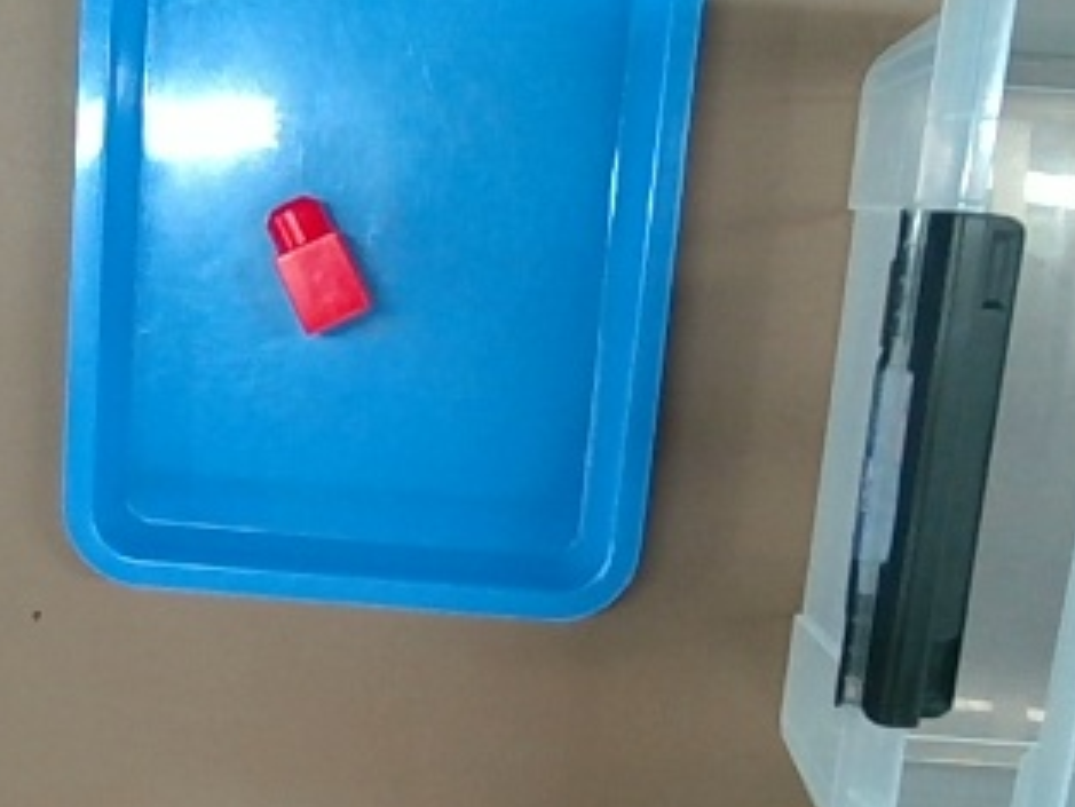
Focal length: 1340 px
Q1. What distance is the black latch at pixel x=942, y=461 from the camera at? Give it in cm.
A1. 44.8 cm

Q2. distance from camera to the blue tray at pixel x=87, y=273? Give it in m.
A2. 0.595 m

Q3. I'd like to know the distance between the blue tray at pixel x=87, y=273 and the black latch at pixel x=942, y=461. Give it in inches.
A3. 14.2 in

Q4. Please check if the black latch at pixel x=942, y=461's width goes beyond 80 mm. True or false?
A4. false

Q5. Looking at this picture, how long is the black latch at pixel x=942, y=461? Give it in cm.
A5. 17.7 cm

